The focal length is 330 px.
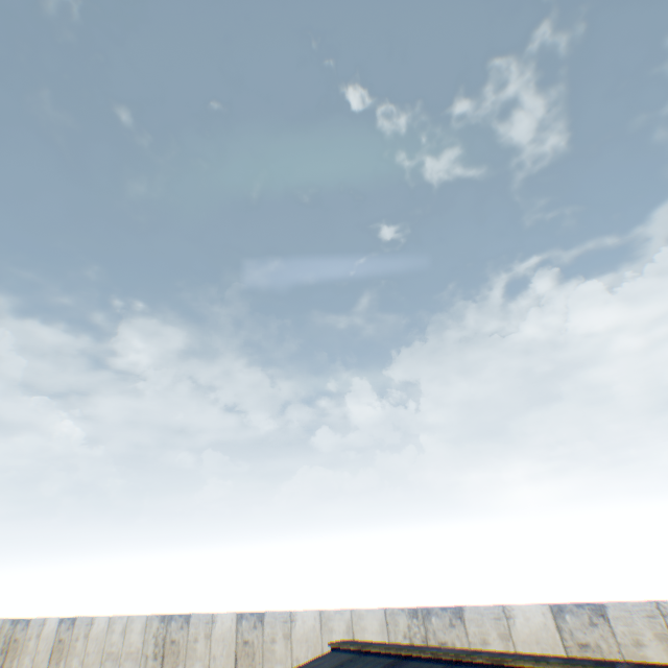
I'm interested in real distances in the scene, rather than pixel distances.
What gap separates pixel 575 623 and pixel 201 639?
43.2 ft

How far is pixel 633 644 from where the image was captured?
845cm

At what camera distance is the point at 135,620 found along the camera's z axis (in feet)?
48.7

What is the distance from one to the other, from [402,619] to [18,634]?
20892mm

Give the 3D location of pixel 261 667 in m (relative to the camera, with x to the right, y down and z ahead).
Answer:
(-2.58, 11.84, 11.86)

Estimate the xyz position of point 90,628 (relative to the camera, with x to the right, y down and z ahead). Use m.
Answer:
(-11.43, 13.83, 15.66)

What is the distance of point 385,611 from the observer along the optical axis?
11.0 m

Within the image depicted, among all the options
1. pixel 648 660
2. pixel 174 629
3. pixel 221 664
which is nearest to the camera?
pixel 648 660

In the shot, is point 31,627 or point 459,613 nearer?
point 459,613

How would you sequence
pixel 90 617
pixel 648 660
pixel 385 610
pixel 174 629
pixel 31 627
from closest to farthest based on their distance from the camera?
1. pixel 648 660
2. pixel 385 610
3. pixel 174 629
4. pixel 90 617
5. pixel 31 627

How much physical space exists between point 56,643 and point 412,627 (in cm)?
1776

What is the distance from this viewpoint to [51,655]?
1594 centimetres

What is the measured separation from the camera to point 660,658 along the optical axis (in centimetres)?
818

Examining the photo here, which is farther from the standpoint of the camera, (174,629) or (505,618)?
(174,629)

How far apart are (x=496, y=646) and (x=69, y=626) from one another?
19454 millimetres

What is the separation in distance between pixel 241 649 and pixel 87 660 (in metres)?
8.62

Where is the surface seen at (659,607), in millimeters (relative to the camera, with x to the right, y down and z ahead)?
(8305, 6998, 8531)

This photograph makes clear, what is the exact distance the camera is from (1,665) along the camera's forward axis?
1702 cm

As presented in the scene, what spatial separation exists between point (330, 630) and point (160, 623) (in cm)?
811

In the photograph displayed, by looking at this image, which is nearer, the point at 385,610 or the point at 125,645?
the point at 385,610

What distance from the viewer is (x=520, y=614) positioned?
959 cm

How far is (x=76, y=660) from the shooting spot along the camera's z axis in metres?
15.2

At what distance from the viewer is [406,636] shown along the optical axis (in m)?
10.5
